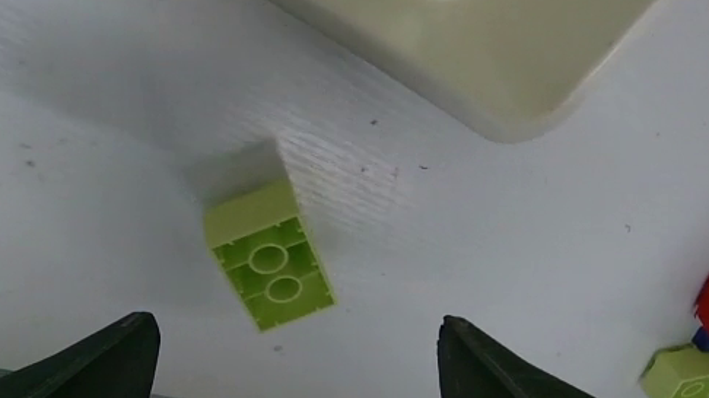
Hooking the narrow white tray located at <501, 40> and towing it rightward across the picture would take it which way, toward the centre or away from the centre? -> away from the centre
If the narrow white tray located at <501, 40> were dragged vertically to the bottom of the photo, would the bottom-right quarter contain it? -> yes
